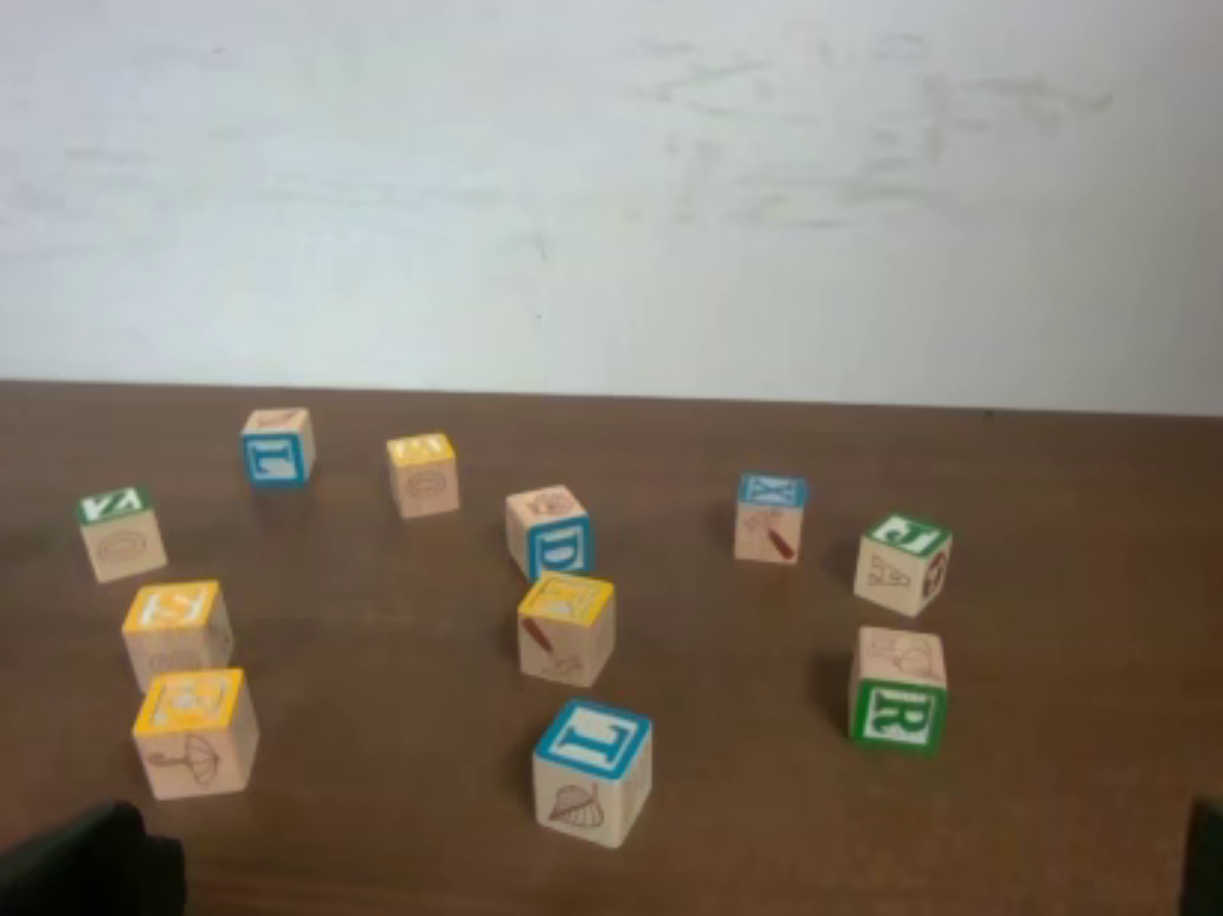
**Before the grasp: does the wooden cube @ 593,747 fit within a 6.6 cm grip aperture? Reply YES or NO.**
YES

